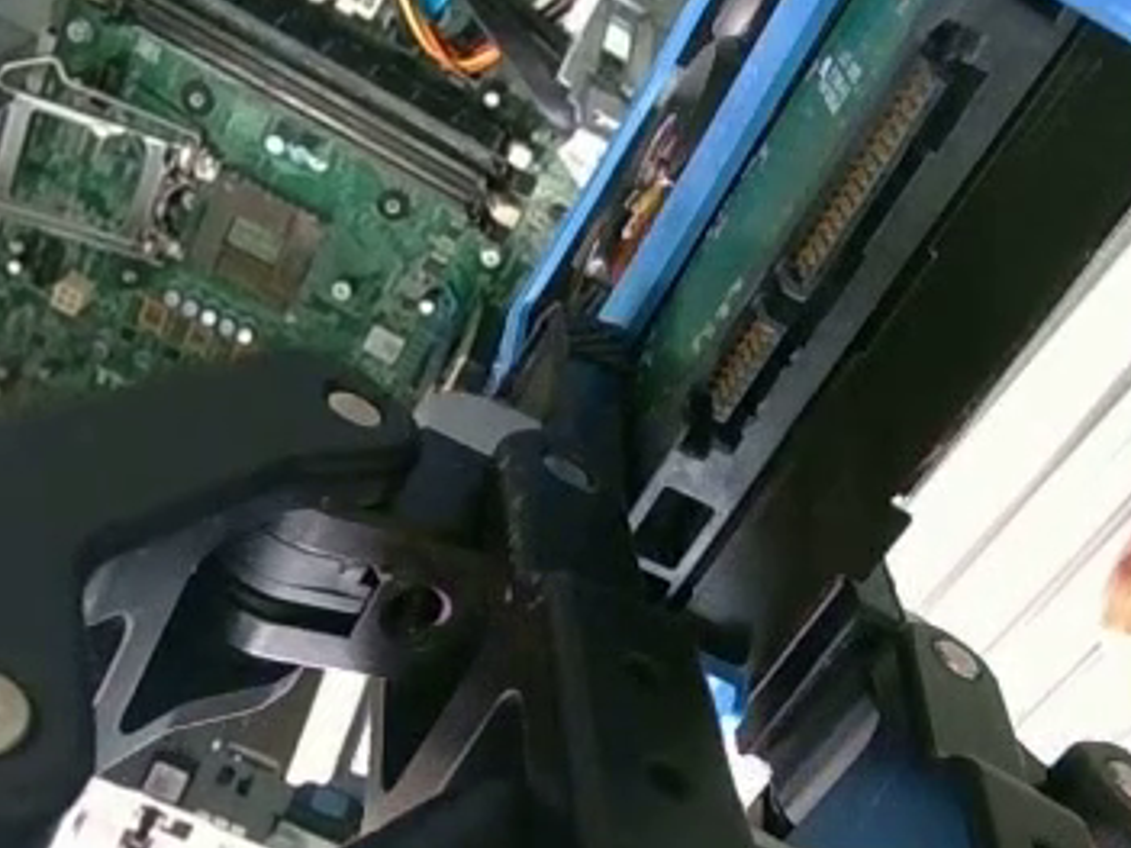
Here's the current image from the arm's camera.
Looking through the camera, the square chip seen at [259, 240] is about 0.462 meters away.
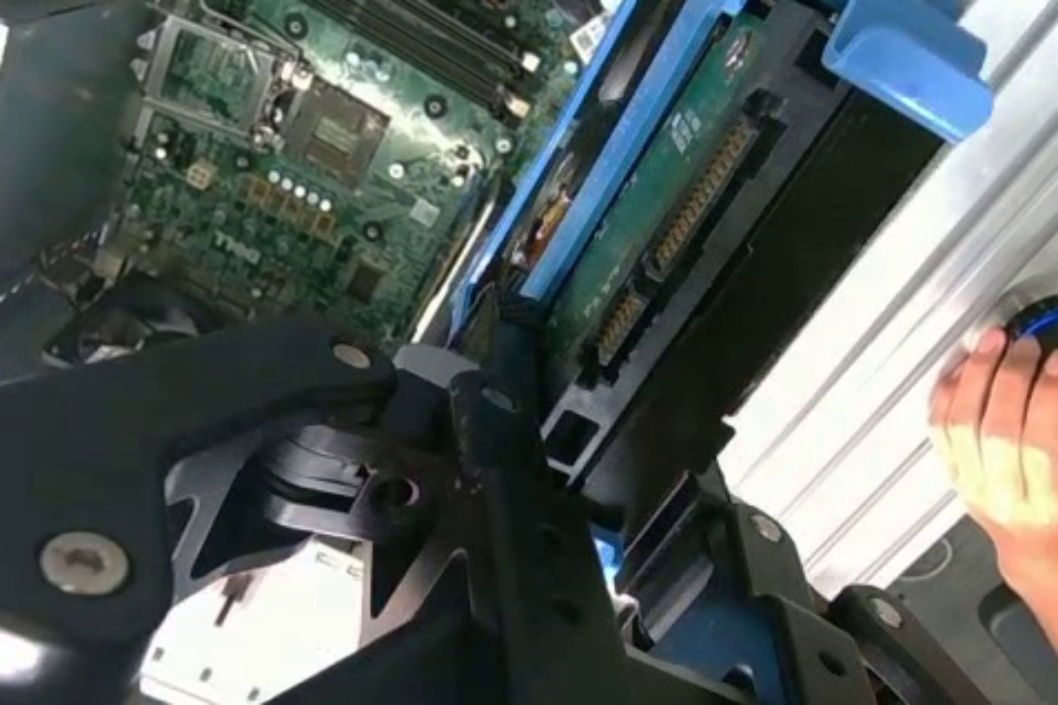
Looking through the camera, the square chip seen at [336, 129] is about 0.441 meters away.
